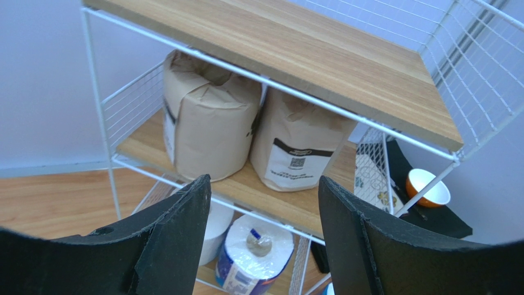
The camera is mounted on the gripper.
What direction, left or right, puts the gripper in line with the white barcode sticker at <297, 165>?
right

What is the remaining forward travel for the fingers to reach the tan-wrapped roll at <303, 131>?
around 8.9 centimeters

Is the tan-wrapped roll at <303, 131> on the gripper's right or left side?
right

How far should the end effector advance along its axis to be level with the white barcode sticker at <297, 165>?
around 8.3 centimeters

